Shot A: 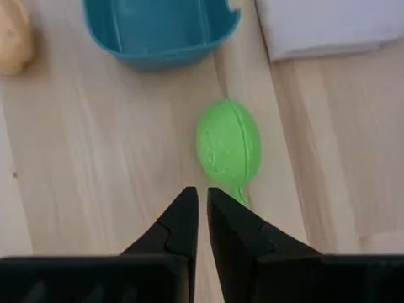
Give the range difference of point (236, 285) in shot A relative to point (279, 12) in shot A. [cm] -16.3
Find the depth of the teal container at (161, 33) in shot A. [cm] 23.5
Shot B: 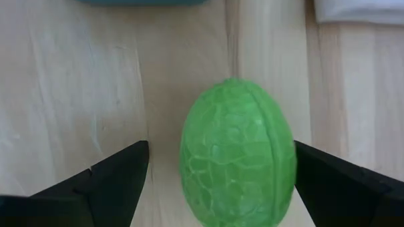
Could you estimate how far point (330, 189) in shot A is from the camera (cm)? 25.0
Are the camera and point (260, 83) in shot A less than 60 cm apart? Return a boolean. True
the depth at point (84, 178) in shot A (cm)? 22.4
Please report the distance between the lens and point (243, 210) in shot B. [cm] 7.8
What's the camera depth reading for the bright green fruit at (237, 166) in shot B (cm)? 7.7
